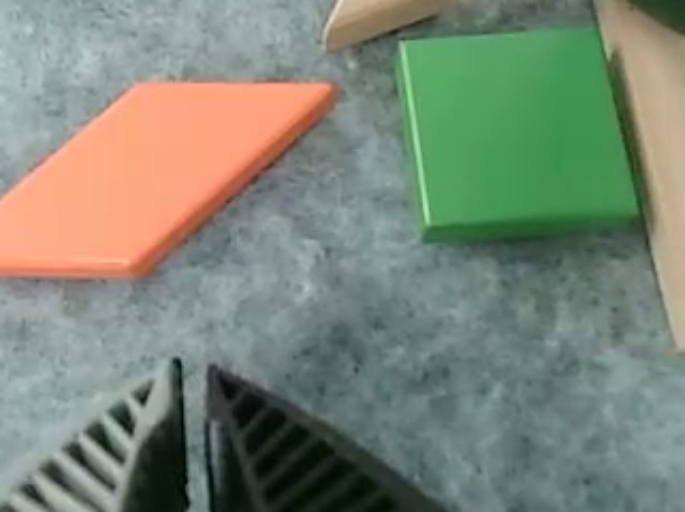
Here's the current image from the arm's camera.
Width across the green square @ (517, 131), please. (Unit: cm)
3 centimetres
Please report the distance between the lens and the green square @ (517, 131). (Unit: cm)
15 centimetres
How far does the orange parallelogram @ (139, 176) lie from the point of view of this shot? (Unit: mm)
157 millimetres
